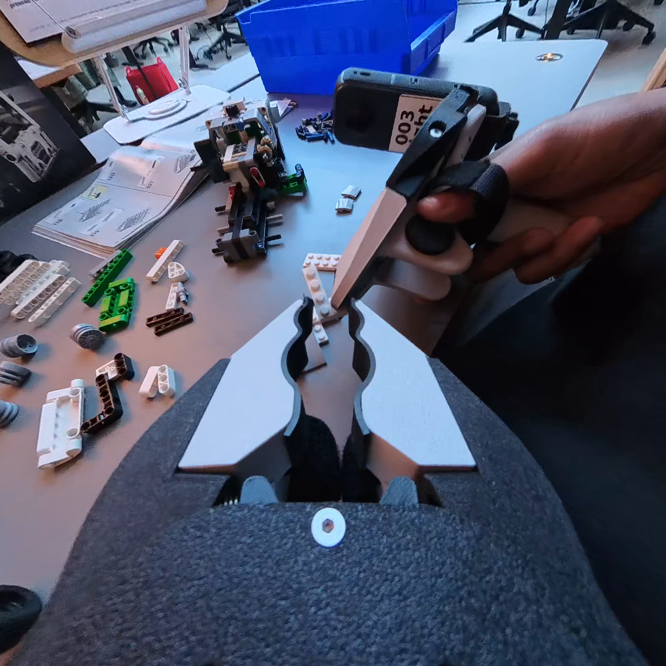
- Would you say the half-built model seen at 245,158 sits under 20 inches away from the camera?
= Yes.
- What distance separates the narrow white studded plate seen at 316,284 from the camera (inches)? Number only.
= 5.8
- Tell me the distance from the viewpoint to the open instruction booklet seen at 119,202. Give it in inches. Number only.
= 14.3
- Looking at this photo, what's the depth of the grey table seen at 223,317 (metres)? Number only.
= 0.231
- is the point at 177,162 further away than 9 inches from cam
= Yes.
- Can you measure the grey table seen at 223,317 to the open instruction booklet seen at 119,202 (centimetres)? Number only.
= 27.7
